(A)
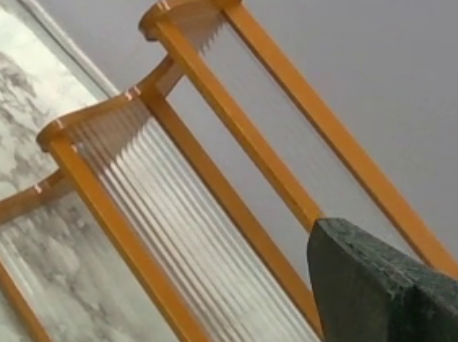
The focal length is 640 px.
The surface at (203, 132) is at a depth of 0.761 m.
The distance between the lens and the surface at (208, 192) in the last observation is 0.601 m.
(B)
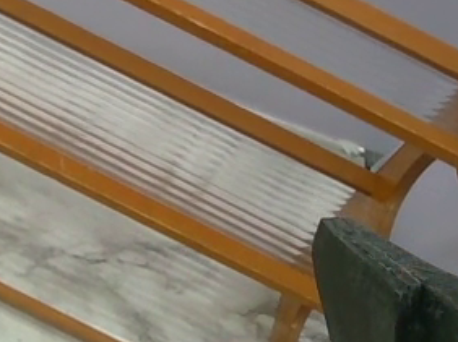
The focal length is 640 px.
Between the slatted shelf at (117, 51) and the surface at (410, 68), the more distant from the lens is the slatted shelf at (117, 51).
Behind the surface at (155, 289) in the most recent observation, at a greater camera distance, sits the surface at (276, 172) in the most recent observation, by 0.130 m.
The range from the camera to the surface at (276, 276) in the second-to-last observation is 0.580 m.
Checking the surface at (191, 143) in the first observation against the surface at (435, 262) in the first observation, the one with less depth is the surface at (435, 262) in the first observation.
